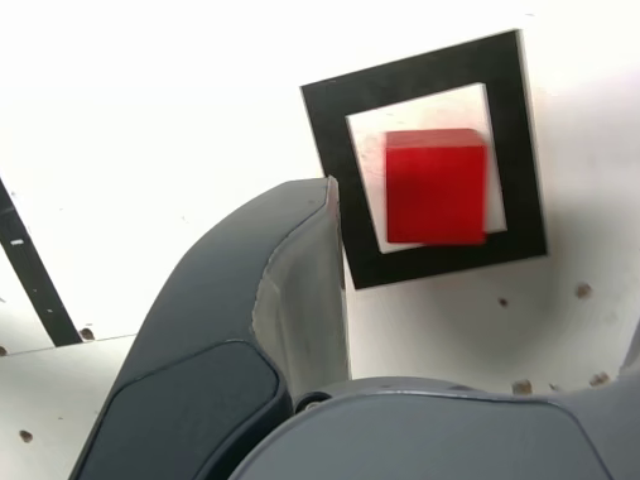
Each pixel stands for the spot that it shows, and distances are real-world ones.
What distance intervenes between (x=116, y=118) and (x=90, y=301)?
0.110 metres

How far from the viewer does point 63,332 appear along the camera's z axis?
299 millimetres

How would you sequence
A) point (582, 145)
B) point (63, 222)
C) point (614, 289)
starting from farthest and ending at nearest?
point (63, 222) > point (614, 289) > point (582, 145)

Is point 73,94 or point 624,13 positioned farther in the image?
point 73,94

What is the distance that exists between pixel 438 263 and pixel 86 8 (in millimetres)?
206

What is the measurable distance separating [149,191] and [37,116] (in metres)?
0.067

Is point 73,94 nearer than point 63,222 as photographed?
Yes

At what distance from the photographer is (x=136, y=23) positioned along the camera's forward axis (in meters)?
0.225

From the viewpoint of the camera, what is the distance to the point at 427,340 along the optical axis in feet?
0.868

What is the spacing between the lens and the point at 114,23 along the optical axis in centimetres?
22.6

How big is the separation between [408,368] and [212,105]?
0.172 metres

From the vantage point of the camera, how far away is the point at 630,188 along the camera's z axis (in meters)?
0.220

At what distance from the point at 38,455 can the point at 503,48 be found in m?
0.381

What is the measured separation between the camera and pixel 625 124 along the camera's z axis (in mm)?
210

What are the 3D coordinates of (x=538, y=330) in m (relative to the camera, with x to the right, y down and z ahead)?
(0.113, 0.047, 0.253)

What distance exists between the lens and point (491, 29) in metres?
0.204

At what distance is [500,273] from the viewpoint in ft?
0.802

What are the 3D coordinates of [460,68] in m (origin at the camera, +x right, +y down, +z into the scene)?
(0.061, -0.075, 0.211)

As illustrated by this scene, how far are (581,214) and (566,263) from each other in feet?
0.085

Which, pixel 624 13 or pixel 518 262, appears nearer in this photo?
pixel 624 13

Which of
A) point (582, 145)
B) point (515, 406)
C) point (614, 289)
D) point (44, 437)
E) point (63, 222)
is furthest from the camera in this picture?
point (44, 437)

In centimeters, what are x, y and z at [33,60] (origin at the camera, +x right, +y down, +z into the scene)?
(-13.9, -8.7, 23.9)

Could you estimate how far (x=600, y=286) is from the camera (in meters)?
0.239
